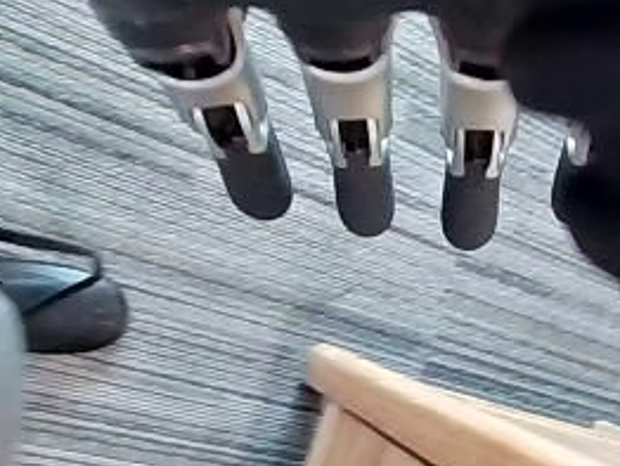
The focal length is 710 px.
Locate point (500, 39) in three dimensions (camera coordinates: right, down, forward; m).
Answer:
(0.017, -0.017, 0.065)

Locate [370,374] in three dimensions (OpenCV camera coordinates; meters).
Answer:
(0.043, 0.105, 0.520)

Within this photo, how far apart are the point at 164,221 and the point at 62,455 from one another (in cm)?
19.5

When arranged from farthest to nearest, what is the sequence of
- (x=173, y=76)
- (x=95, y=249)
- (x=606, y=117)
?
(x=95, y=249) > (x=173, y=76) > (x=606, y=117)

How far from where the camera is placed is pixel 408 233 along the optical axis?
2.068 feet

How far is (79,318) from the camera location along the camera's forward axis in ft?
1.831

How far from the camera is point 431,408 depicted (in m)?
0.395

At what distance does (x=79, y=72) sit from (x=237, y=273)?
178mm

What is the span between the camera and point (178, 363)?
23.32 inches

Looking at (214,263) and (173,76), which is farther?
(214,263)

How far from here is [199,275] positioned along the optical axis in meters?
0.595

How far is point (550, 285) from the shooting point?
2.183 feet

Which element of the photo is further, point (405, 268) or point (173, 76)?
point (405, 268)

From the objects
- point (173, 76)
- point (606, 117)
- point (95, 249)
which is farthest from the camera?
point (95, 249)

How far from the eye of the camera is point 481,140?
17.9 centimetres

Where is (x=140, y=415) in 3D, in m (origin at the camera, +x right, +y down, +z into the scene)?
(-0.132, 0.146, 0.586)

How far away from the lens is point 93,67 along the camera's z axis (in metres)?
0.584

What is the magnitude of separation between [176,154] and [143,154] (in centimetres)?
2.3

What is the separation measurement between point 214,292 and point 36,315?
12.4 cm

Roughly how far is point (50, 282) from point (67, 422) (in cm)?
10.9

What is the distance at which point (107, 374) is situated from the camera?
22.90 inches

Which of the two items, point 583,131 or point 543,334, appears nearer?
point 583,131

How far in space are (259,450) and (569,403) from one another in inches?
12.29
